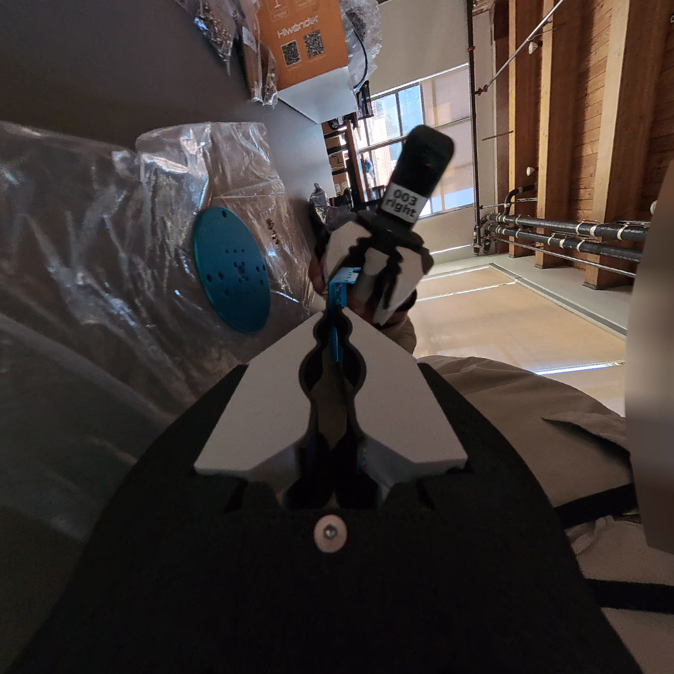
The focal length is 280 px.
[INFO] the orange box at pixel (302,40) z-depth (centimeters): 27.9
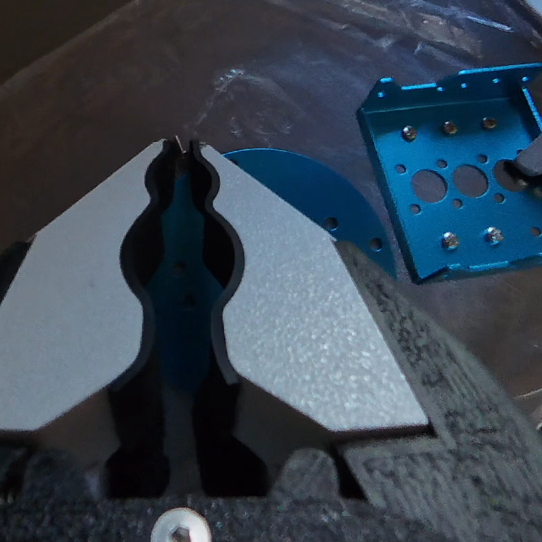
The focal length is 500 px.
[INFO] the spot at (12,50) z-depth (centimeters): 13.6
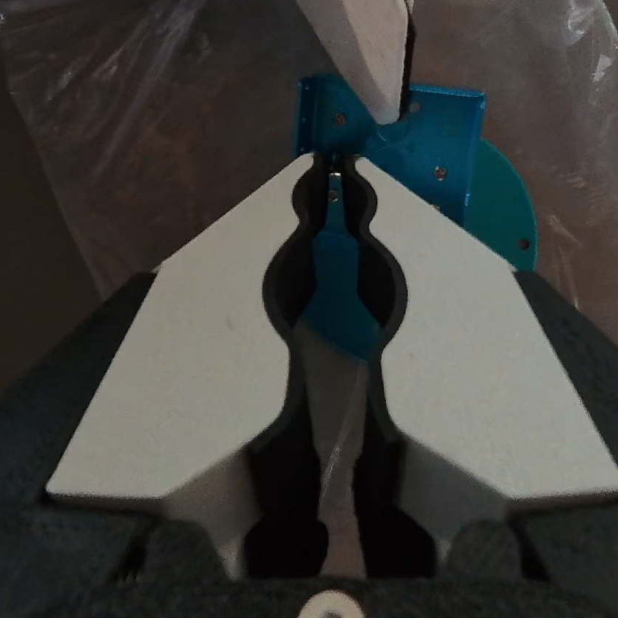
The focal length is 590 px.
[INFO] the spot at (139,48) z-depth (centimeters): 16.9
